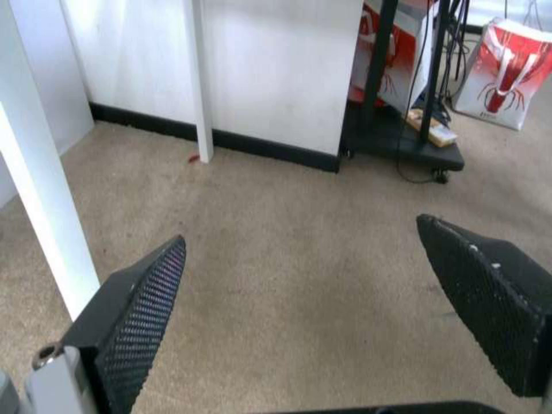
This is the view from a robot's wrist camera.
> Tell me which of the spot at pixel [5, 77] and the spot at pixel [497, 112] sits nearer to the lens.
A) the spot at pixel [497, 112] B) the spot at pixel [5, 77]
B
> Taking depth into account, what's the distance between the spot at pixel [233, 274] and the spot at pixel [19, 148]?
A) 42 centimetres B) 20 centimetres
A
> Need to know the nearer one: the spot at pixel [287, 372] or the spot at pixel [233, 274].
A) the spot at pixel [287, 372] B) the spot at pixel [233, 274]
A
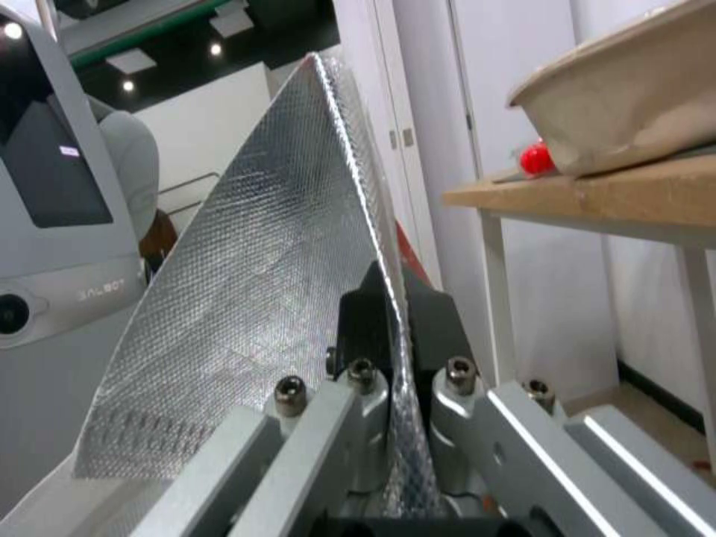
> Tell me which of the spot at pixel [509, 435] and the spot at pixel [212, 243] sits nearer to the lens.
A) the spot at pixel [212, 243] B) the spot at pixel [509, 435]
B
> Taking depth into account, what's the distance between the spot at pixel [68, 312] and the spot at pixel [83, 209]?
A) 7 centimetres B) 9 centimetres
A
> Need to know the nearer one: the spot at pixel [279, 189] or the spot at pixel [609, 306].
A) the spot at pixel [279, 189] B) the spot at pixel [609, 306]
A
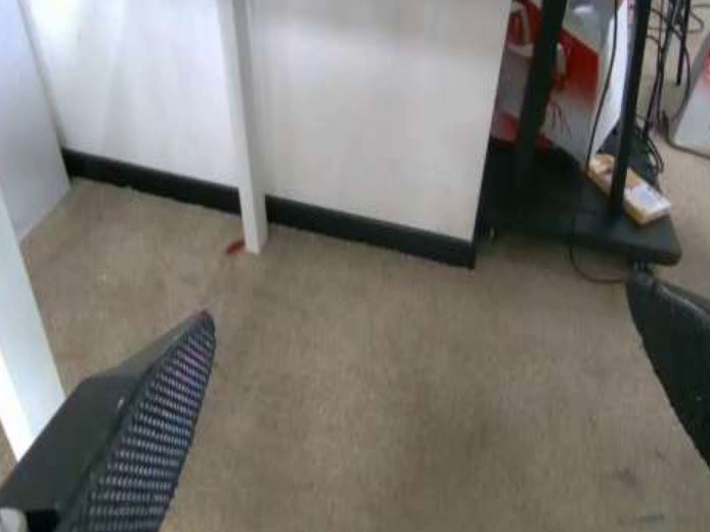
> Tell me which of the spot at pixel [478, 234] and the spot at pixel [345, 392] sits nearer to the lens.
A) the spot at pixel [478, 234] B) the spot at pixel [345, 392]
B
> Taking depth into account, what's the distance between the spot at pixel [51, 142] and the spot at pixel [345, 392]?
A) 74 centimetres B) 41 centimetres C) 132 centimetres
A
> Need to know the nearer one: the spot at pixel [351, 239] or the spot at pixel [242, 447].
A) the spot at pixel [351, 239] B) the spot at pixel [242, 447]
B
